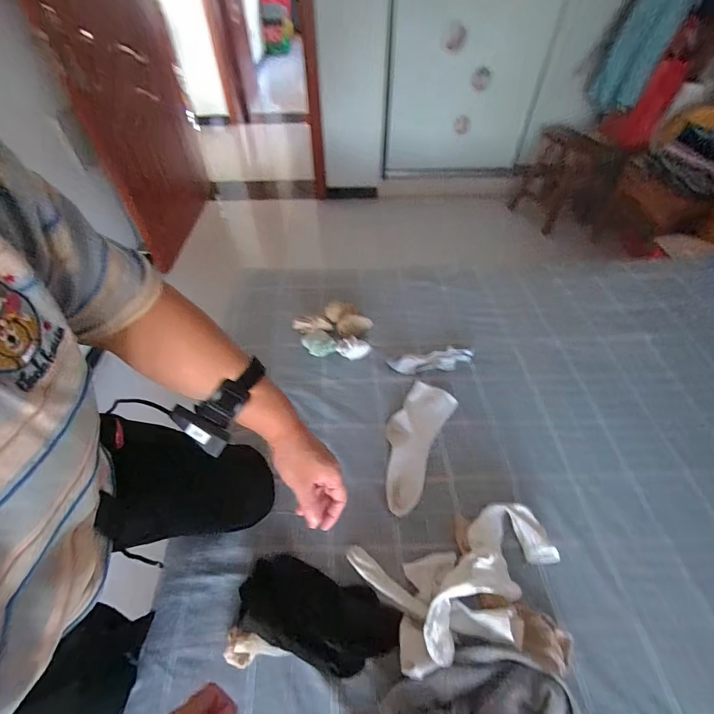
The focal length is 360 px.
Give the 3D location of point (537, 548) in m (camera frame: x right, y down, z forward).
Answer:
(0.305, 0.322, 0.627)

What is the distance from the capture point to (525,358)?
3.132ft

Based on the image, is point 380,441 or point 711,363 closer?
point 380,441

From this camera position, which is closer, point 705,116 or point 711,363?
point 711,363

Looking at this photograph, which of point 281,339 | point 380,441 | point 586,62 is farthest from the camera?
point 586,62

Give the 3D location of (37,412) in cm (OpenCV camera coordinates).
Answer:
(-18.4, 3.2, 20.9)

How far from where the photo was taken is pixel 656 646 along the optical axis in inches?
22.64

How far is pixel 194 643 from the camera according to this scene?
22.59 inches

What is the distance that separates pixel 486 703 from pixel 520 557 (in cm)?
21.5

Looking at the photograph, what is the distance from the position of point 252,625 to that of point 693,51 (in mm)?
2890

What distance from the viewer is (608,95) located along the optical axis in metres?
2.003

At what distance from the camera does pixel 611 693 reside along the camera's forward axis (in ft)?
1.773

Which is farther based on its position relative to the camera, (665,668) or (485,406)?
(485,406)

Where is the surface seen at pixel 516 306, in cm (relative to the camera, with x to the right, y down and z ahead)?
(47.0, -15.1, 107.3)

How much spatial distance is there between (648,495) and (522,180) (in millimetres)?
2069

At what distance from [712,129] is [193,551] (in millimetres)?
2436

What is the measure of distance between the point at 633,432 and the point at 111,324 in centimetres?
99.4

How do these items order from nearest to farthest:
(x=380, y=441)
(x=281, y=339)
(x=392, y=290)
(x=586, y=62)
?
(x=380, y=441) → (x=281, y=339) → (x=392, y=290) → (x=586, y=62)

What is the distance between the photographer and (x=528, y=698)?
19.50 inches

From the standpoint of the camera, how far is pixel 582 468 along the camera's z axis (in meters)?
0.757

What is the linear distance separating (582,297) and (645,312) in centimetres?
15.9

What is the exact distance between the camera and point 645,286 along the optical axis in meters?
1.103

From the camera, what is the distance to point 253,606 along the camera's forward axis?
586mm
